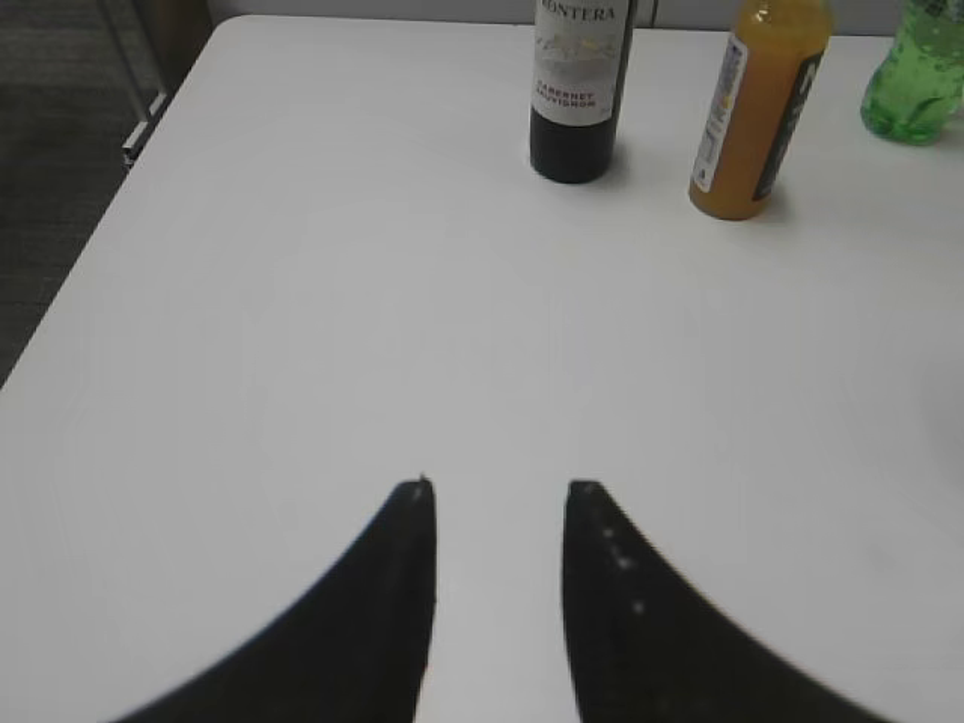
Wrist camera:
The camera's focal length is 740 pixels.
my fingertips and the juice bottle at (780, 36): how far apart in centimetres? A rough figure will do.

36

